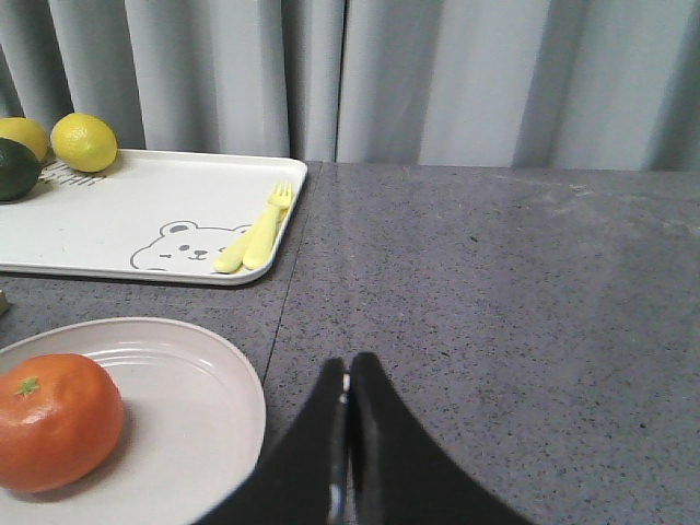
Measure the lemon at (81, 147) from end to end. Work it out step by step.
True size ≈ 6.5 cm
Opposite edges: (72, 167), (97, 117)
Apparent size = √((97 - 72)² + (167 - 117)²) = 56 px
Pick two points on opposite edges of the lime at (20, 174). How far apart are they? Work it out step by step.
True size ≈ 5.4 cm
Opposite edges: (20, 143), (20, 196)
Apparent size = 196 - 143 = 53 px
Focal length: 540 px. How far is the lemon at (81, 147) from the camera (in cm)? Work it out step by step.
Distance from the camera = focal length × true size / apparent size = 540 × 6.5 / 56 = 62.7 cm
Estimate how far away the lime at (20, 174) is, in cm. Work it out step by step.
Distance from the camera = focal length × true size / apparent size = 540 × 5.4 / 53 = 55.0 cm
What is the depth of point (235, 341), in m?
0.395
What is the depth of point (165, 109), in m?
0.687
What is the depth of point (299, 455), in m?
0.076
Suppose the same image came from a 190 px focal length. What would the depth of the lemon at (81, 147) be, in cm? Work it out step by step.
Distance from the camera = focal length × true size / apparent size = 190 × 6.5 / 56 = 22.1 cm
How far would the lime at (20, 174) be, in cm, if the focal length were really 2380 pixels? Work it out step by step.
Distance from the camera = focal length × true size / apparent size = 2380 × 5.4 / 53 = 242.5 cm
